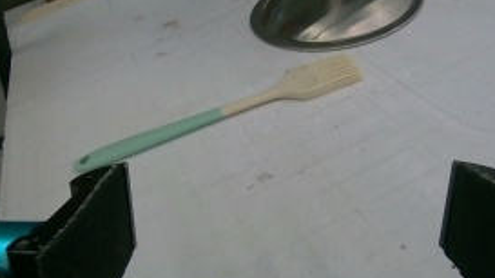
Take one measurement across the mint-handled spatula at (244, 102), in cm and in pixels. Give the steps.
Real span ≈ 19.8 cm
Opposite edges: (83, 156), (356, 65)
Span in pixels = √((356 - 83)² + (156 - 65)²) = 288 px
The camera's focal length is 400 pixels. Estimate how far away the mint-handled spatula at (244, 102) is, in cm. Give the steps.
Depth = focal length × real span / span in pixels = 400 × 19.8 / 288 = 27.5 cm
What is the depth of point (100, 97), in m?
0.328
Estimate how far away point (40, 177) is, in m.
0.274
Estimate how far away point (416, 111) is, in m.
0.236
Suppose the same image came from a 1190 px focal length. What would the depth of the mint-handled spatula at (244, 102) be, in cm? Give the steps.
Depth = focal length × real span / span in pixels = 1190 × 19.8 / 288 = 81.8 cm
